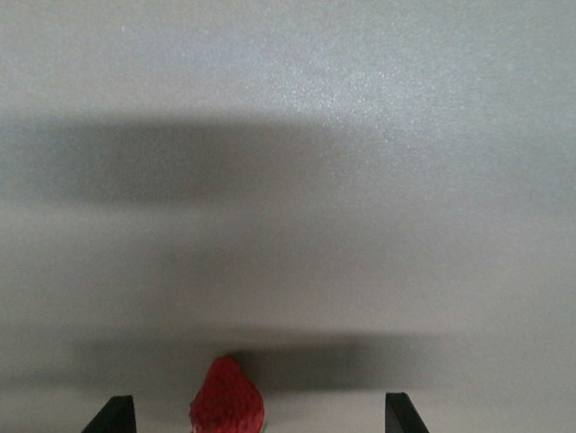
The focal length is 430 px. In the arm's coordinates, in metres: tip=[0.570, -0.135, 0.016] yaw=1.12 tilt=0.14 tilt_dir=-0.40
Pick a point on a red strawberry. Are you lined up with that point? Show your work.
Red strawberry: pixel (226, 414)
Spot straight below the gripper: (263, 368)
Error right in the picture ≈ -0.014 m
Error up in the picture ≈ -0.009 m
Picture right, in the arm's axes = (cos(yaw), sin(yaw)) = (cos(1.12), sin(1.12)) = (0.436, 0.900)
Picture up, in the arm's axes = (-sin(yaw), cos(yaw)) = (-0.900, 0.436)
Move = error right × picture right + error up × picture up = -0.014 × (0.436, 0.900) + (-0.009) × (-0.900, 0.436) = (0.002, -0.017) m
Target = tip + move = (0.570, -0.135) + (0.002, -0.017) = (0.572, -0.152) m
Length of the move = √(0.002² + (-0.017)²) = 0.017 m
Lined up (within 0.02 m)? 0.017 < 0.02, so yes
